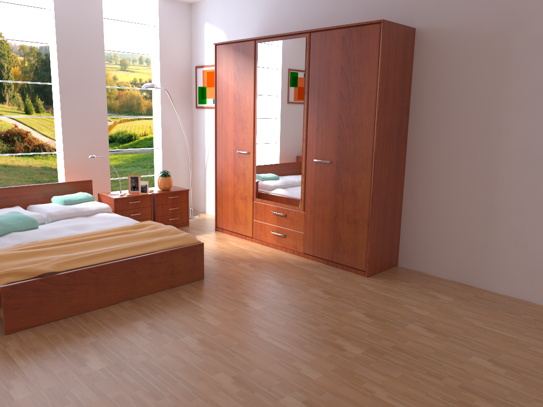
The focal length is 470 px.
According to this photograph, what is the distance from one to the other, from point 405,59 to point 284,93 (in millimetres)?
1080

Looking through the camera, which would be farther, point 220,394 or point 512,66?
point 512,66

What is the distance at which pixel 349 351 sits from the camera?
264 cm

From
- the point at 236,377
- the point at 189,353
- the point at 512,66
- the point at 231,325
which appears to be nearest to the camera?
the point at 236,377

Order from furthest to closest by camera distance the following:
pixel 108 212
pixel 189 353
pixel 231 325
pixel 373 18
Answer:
pixel 108 212 → pixel 373 18 → pixel 231 325 → pixel 189 353

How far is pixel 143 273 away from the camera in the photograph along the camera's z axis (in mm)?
3323

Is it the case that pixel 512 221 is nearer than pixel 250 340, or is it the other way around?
pixel 250 340

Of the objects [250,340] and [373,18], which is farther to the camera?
[373,18]

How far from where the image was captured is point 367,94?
11.9 feet

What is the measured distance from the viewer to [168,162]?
5.91 meters

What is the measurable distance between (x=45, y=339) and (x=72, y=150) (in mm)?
2840

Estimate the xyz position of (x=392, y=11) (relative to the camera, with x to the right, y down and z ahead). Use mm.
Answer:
(1002, -1590, 3890)

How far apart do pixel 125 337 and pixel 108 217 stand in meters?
1.88

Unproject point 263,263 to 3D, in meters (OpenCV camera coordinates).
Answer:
(-0.07, 0.52, 4.14)

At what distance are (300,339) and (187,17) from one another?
449 cm

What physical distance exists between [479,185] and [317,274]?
143 centimetres

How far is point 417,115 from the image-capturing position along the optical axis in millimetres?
3841

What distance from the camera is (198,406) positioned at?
212 cm

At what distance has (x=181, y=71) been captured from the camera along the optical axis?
5.83 metres

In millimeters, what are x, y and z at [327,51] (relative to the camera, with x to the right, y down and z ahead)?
(461, -1245, 3839)

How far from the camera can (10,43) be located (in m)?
6.31

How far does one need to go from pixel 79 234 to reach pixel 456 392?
283cm

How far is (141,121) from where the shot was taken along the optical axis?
7429mm
